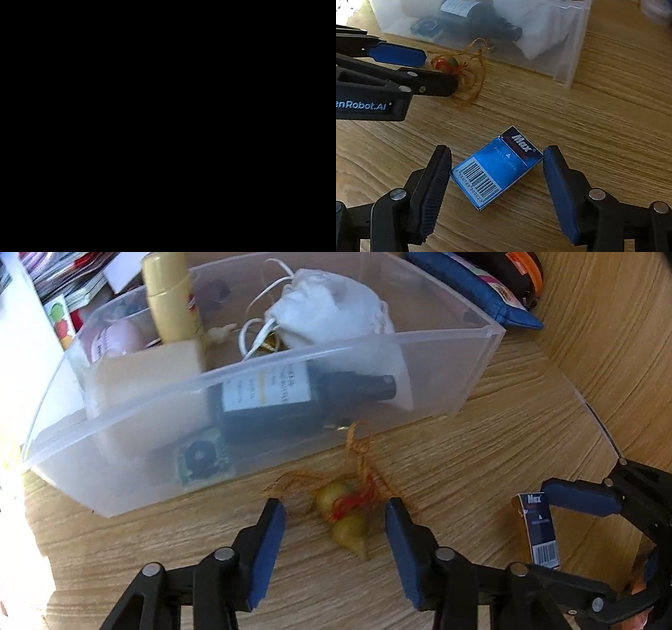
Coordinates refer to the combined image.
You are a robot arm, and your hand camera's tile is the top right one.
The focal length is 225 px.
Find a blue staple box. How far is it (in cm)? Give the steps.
Pixel: (497, 167)
Opposite edges: (482, 147), (512, 185)
Span in pixels = sqrt((512 - 482)^2 + (185 - 147)^2) = 48 px
Actual span: about 2.6 cm
Depth = focal length * actual span / span in pixels = 225 * 2.6 / 48 = 12.2 cm
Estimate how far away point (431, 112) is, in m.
0.177
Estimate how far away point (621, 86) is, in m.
0.187
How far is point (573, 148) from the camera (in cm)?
15.0
